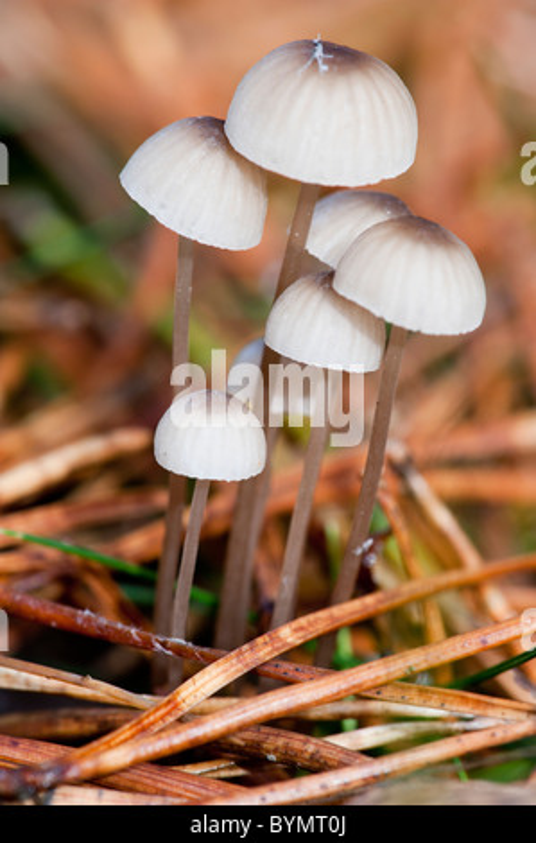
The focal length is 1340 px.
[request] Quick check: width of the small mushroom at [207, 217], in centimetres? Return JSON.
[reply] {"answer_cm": 1.4}
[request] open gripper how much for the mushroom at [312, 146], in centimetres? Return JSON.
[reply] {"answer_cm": 1.6}
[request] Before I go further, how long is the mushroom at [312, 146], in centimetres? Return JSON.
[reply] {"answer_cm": 5.7}
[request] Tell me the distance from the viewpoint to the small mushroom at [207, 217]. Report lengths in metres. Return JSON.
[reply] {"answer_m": 0.131}
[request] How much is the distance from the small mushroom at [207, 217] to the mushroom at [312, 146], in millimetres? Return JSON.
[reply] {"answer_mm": 13}
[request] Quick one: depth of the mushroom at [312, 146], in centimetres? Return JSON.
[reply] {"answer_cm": 12.4}
